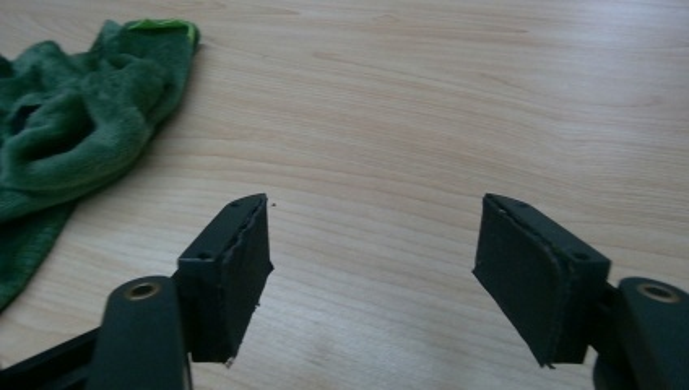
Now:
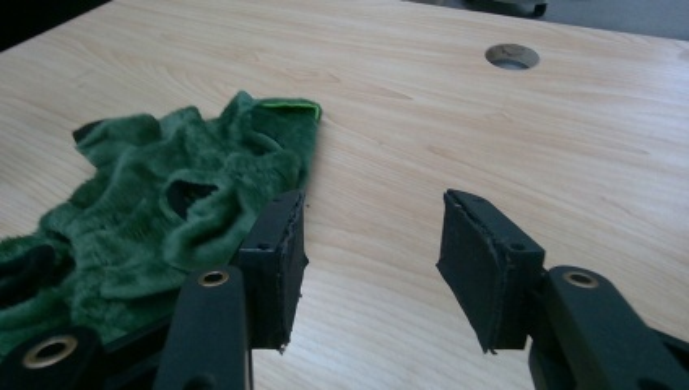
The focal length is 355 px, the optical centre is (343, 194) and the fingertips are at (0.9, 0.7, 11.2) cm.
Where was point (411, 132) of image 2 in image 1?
[297, 43]
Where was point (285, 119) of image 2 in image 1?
[151, 38]
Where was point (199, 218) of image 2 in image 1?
[31, 129]
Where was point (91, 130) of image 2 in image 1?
out of view
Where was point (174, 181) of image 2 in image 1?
[19, 108]
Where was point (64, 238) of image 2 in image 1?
out of view
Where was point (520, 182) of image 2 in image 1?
[406, 71]
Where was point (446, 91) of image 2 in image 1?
[334, 3]
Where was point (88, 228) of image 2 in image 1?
out of view
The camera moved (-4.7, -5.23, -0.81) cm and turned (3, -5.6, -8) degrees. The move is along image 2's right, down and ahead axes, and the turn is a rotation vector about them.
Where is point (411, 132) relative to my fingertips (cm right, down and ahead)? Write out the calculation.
Match in image 1: (297, 43)
Lens distortion: small
Corrected for the turn = (297, 43) rotated by (-3, 5.6, 8) degrees = (352, 63)
Parallax in y = 63 - 132 = -69 px
Pixels from centre = 63 - 194 = -131 px
Depth = (focal length · move down - pixels from centre · move ahead) / parallax = (355 · (-5.23) - (-131) · (-0.81)) / (-69) = (-1856.65 - 106.11) / (-69) = -1962.76 / (-69) = 28.4 cm
Right of the camera = (x - centre x) · depth / focal length = (411 - 343) · 28.4 / 355 = 5.4 cm
Down from the camera = (y - centre y) · depth / focal length = (132 - 194) · 28.4 / 355 = -5.0 cm
Offset = (right, down, depth) - fingertips = (5.4, -5.0, 28.4) - (0.9, 0.7, 11.2) = (4.5, -5.7, 17.2) cm
Between the fingers? no
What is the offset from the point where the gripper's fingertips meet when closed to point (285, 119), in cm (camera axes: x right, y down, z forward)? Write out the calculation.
Match in image 1: (151, 38)
Lens distortion: small
Corrected for the turn = (151, 38) rotated by (-3, 5.6, 8) degrees = (218, 45)
Parallax in y = 45 - 119 = -74 px
Pixels from centre = 45 - 194 = -149 px
Depth = (focal length · move down - pixels from centre · move ahead) / parallax = (355 · (-5.23) - (-149) · (-0.81)) / (-74) = (-1856.65 - 120.69) / (-74) = -1977.34 / (-74) = 26.7 cm
Right of the camera = (x - centre x) · depth / focal length = (285 - 343) · 26.7 / 355 = -4.4 cm
Down from the camera = (y - centre y) · depth / focal length = (119 - 194) · 26.7 / 355 = -5.6 cm
Offset = (right, down, depth) - fingertips = (-4.4, -5.6, 26.7) - (0.9, 0.7, 11.2) = (-5.3, -6.3, 15.5) cm
Between the fingers? no
